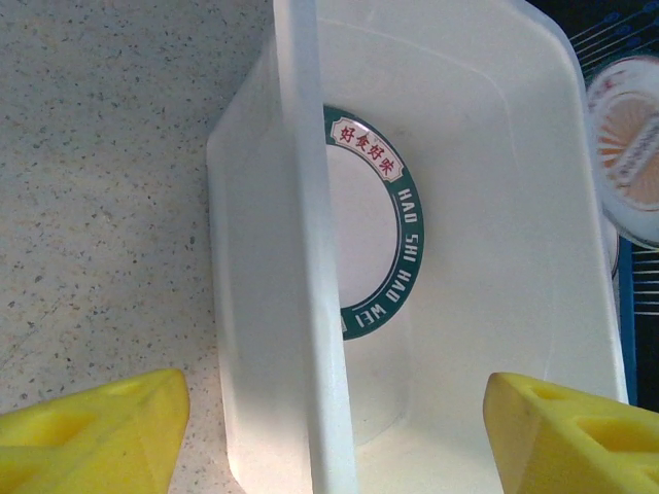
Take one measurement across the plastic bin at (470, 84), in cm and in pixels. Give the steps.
Real span ~ 25.8 cm
Edges: (214, 256), (600, 233)
Apparent span = sqrt((600 - 214)**2 + (256 - 233)**2) = 387 px
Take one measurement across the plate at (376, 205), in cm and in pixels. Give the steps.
Real span ~ 16.4 cm
Edges: (369, 126), (386, 322)
Apparent span = sqrt((386 - 369)**2 + (322 - 126)**2) = 197 px
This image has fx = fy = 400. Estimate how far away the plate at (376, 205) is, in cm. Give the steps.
Distance from the camera = focal length * real span / apparent span = 400 * 16.4 / 197 = 33.3 cm
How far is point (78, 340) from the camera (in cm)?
24.6
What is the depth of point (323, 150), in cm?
14.4
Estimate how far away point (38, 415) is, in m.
0.07
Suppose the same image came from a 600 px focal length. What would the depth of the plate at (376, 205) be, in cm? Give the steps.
Distance from the camera = focal length * real span / apparent span = 600 * 16.4 / 197 = 49.9 cm
